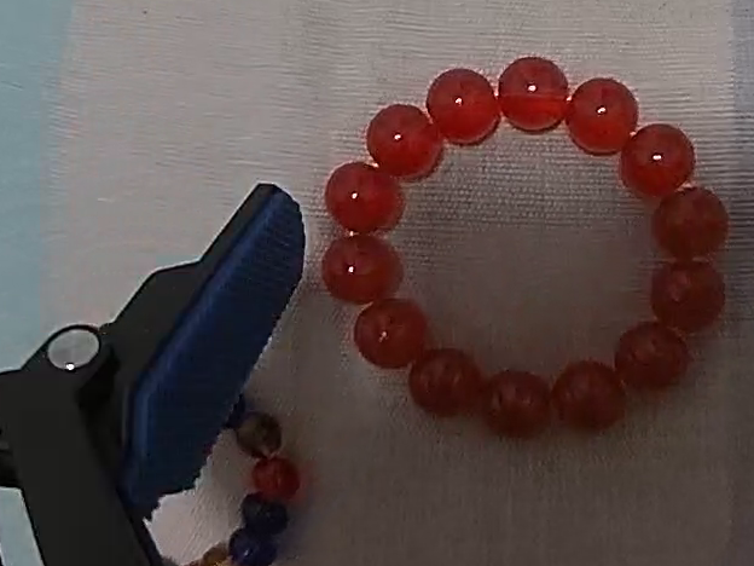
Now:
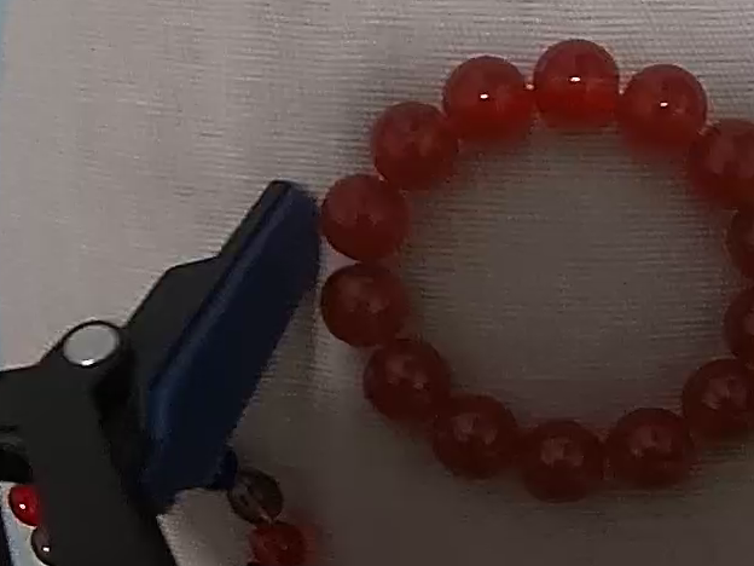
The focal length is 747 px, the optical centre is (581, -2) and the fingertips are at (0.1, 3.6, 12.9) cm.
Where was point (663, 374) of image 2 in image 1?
[600, 333]
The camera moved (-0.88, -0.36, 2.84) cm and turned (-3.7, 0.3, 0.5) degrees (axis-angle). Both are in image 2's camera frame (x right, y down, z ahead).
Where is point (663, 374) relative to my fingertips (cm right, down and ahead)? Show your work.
Same point in image 1: (600, 333)
Lens distortion: large, but it mostly cancels out here
With the camera's turn undone = (600, 333) rotated by (3.7, -0.3, -0.5) degrees = (598, 276)
Shift in y = 276 - 374 = -98 px
Pixels from centre = 276 - (-2) = 278 px
Depth = (focal length × move down - pixels from centre × move ahead) / shift = (747 × (-0.36) - 278 × 2.84) / (-98) = (-268.92 - 789.52) / (-98) = -1058.44 / (-98) = 10.8 cm
Right of the camera ≈ 1.3 cm
Down from the camera ≈ 6.0 cm
From the fingertips = (right, down, depth) - fingertips = (1.3, 6.0, 10.8) - (0.1, 3.6, 12.9) = (1.2, 2.4, -2.1) cm
Between the fingers? maybe
